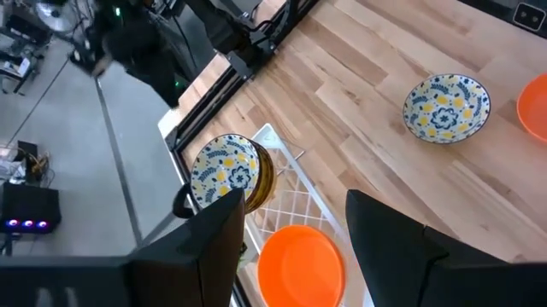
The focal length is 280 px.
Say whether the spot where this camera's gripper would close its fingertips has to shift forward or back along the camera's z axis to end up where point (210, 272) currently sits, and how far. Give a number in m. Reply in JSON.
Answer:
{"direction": "back", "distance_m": 0.045}

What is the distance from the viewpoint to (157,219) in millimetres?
1960

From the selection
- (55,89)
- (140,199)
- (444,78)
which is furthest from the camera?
(55,89)

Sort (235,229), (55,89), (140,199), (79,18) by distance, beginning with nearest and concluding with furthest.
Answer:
(235,229)
(79,18)
(140,199)
(55,89)

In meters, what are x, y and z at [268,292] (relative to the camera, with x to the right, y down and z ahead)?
(-0.009, 0.184, 0.370)

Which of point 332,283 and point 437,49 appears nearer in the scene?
point 332,283

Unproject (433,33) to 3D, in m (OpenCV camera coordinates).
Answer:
(0.311, -0.240, 0.538)

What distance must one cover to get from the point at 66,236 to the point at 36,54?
2.765 metres

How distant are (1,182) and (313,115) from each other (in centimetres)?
358.4

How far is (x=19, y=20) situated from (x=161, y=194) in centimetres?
340.1

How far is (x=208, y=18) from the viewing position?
627 millimetres

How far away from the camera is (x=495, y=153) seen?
17.25 inches

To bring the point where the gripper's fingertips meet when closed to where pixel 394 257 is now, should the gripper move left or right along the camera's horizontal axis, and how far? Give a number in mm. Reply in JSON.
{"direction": "right", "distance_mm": 21}

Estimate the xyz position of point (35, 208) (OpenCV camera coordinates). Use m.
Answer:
(-2.212, 0.489, 2.518)

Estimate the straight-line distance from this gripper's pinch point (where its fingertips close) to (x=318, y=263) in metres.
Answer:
0.294

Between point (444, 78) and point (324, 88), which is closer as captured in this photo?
point (444, 78)

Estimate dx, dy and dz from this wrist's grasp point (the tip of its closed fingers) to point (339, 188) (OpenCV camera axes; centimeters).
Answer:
(12.0, 4.7, 45.2)

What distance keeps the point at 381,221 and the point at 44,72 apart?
480.8 cm

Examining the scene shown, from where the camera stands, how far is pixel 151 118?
90.38 inches

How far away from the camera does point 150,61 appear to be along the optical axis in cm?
34.4

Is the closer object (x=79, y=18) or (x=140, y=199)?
(x=79, y=18)

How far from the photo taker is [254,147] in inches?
15.56

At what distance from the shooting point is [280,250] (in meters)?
0.391

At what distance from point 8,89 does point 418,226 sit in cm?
551.2

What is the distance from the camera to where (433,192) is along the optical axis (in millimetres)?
470

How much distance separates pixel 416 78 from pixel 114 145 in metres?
2.605

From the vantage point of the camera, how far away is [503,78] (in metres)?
0.458
